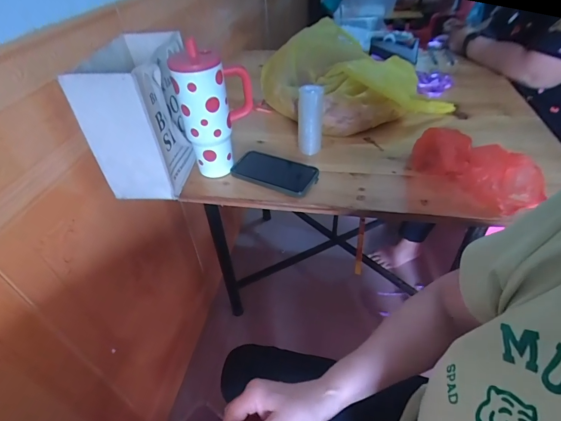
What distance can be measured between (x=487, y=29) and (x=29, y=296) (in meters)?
1.396

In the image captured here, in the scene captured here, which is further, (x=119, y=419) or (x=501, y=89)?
(x=501, y=89)

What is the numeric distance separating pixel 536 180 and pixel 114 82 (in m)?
0.667

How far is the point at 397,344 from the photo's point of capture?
38.8 cm

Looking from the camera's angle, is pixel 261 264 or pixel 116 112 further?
pixel 261 264

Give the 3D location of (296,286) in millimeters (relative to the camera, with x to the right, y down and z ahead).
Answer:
(69, 332, 1439)

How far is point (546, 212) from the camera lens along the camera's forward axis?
24.2 cm

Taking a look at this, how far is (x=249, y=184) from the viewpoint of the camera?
0.625 metres

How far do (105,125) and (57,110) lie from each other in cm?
7.6

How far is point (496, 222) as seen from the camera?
0.534 m

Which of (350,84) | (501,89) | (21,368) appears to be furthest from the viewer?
(501,89)

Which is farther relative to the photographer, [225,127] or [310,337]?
[310,337]

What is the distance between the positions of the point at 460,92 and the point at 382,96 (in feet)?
1.112

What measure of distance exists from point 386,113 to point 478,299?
535mm

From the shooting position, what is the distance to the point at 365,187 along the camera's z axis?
597mm

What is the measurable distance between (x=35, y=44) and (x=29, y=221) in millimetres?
255

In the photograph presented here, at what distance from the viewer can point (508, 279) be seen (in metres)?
0.251

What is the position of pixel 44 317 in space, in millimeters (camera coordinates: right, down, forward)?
(-376, 171, 517)

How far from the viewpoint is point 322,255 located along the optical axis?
1414mm

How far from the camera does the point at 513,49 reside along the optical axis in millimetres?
907

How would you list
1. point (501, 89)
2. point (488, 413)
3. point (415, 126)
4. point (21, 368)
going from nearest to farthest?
point (488, 413)
point (21, 368)
point (415, 126)
point (501, 89)

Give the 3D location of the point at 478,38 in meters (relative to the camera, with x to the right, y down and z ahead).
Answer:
(0.632, -0.549, 1.062)

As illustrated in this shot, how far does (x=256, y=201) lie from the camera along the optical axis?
23.30 inches
